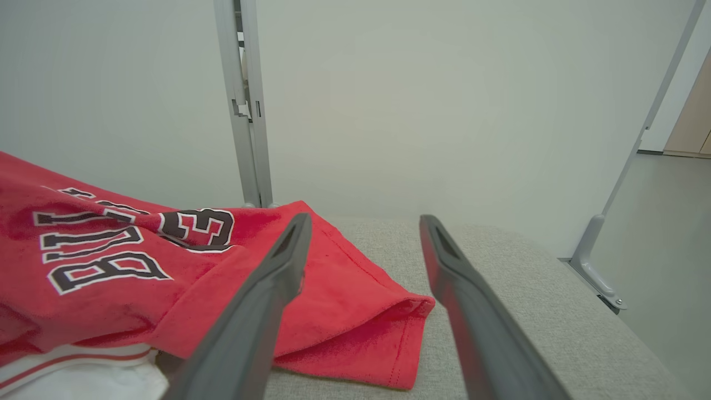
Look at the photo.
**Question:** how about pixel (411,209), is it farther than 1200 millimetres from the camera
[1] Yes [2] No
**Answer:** 2

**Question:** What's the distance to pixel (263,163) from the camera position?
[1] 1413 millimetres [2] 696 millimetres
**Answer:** 2

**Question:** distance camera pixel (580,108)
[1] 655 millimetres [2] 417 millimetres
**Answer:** 1

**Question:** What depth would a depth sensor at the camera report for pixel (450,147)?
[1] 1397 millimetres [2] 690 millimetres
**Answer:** 2

